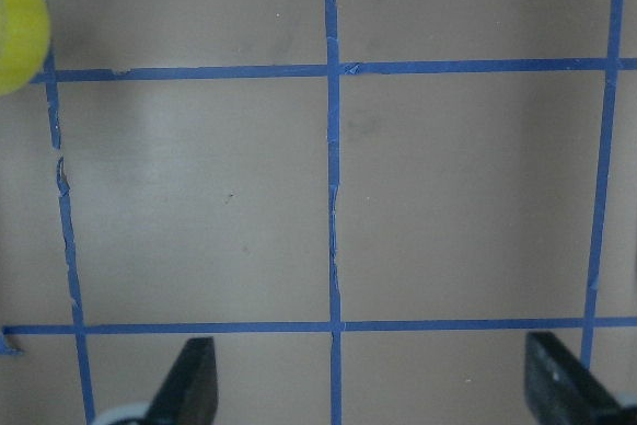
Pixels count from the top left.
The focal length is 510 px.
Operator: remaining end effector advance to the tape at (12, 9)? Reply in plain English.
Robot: 0.207 m in the pointing direction.
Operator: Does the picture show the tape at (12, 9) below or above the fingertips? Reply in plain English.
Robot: The tape at (12, 9) appears above the fingertips in the picture.
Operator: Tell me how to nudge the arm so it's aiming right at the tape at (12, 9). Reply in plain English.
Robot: 0.232 m left and 0.142 m up, roughly.
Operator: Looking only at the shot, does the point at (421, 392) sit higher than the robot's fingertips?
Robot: No.
